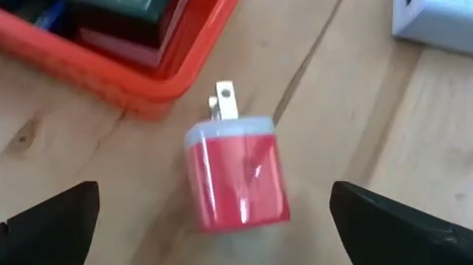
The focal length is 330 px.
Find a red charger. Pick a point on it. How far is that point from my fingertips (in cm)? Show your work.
Where the fingertips would meet: pixel (218, 195), depth ≈ 11.0 cm
Red charger: pixel (231, 146), depth ≈ 10.0 cm
Forward = object depth − fingertip depth = 10.0 − 11.0 = -1.0 cm
Right of the fingertips ≈ 0.3 cm
Down from the fingertips ≈ -1.6 cm
Distance = √(forward² + right² + down²) = √((-1.0)² + 0.3² + (-1.6)²) = 1.9 cm
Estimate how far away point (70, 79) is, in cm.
13.0
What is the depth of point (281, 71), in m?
0.14
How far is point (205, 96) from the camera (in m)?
0.14
